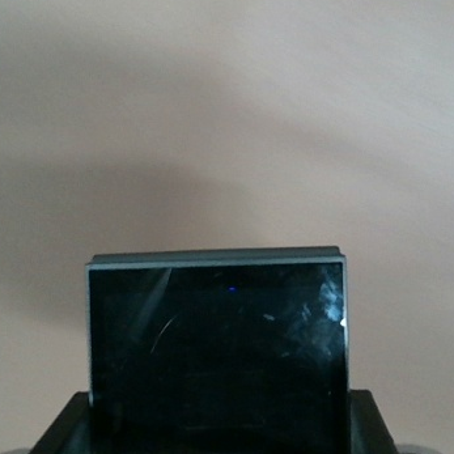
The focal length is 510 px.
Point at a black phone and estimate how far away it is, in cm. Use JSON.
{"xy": [219, 347], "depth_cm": 13.8}
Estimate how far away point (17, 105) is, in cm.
23.8
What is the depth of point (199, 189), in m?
0.253
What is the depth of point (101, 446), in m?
0.137
